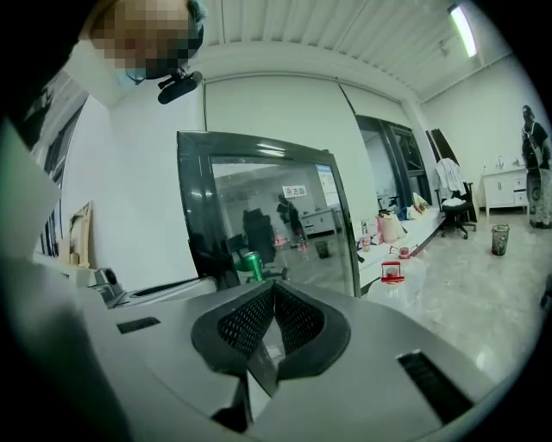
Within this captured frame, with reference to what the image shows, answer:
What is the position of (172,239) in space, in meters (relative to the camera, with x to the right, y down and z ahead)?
(-0.763, 0.154, 0.798)

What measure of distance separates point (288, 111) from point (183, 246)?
1.561 metres

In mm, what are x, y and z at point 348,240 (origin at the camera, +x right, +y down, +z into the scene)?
(204, 62, 340)

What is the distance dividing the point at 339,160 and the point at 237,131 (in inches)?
41.00

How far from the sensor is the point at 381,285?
0.561m

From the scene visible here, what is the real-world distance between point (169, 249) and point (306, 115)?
1.776 meters

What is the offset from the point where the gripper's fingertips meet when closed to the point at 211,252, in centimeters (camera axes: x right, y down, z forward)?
(-7.2, -1.1, 4.1)

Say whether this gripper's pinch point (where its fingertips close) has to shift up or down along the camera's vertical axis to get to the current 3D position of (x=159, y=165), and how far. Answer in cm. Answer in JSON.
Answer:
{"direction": "up", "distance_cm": 47.3}

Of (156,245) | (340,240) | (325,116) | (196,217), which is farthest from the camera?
(325,116)

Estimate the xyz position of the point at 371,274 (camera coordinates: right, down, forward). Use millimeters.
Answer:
(903, 529, 1023)

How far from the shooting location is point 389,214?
45.25 inches

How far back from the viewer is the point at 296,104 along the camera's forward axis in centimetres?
114.1

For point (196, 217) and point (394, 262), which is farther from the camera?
point (394, 262)

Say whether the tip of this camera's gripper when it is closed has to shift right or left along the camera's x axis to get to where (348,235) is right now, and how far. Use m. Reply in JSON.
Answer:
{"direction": "right", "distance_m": 0.210}

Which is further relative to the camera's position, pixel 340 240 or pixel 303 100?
pixel 303 100

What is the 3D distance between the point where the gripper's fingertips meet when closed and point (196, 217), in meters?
0.111

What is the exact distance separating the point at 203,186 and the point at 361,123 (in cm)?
228.4

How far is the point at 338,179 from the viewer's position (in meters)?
0.346

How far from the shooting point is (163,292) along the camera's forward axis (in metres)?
0.085

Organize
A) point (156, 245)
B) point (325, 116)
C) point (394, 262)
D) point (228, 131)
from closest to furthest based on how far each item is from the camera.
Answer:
point (394, 262)
point (156, 245)
point (228, 131)
point (325, 116)

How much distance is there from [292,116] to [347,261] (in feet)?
4.607

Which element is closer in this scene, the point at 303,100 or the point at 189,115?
the point at 189,115

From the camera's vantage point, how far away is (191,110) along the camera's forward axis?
817 millimetres

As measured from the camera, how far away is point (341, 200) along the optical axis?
340 millimetres

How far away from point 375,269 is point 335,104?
6.427ft

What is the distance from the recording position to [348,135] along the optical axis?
125.8 centimetres

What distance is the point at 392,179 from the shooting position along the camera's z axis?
65.95 inches
